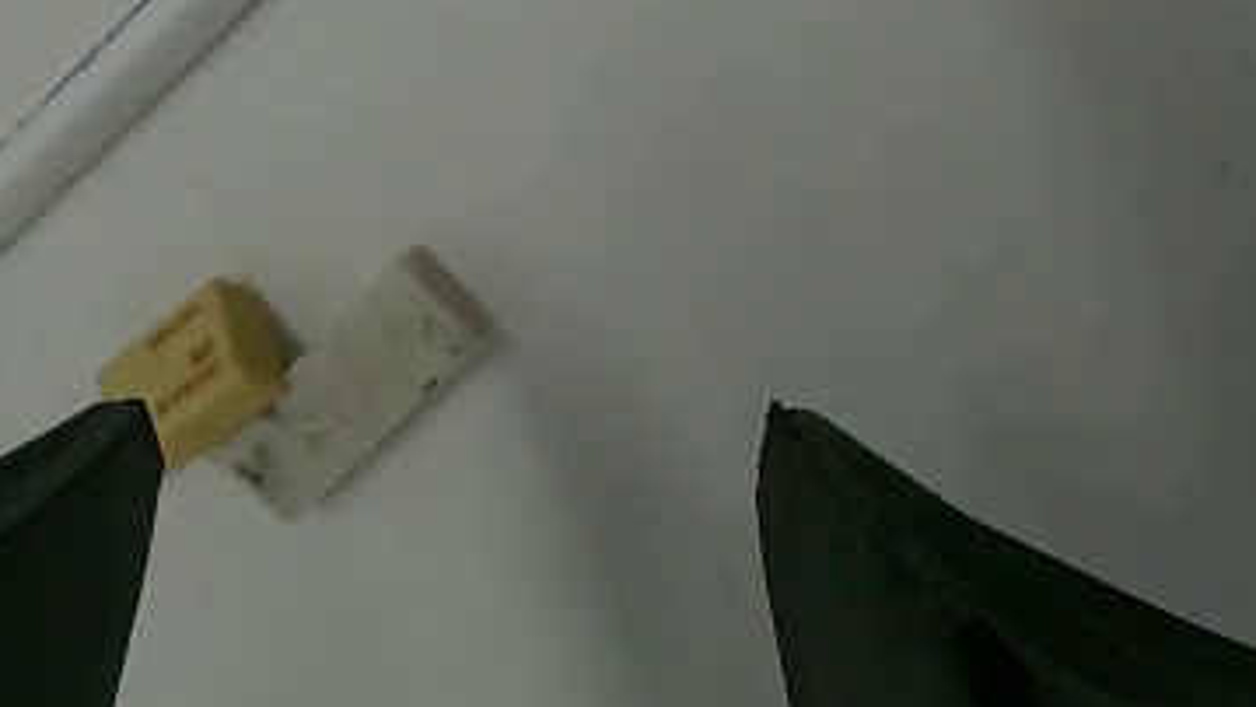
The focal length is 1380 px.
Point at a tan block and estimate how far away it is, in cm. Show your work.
Pixel: (204, 369)
Edges: (161, 319), (246, 426)
Size in pixels = √((246 − 161)² + (426 − 319)²) = 137 px
True size ≈ 2.4 cm
Depth = focal length × true size ÷ size in pixels = 1380 × 2.4 ÷ 137 = 24.2 cm
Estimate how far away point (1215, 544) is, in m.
0.223
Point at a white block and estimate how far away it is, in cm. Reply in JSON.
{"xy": [376, 379], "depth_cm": 23.6}
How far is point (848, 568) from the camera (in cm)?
11.3
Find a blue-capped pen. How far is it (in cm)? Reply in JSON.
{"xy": [173, 29], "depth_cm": 23.0}
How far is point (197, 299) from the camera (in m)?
0.239
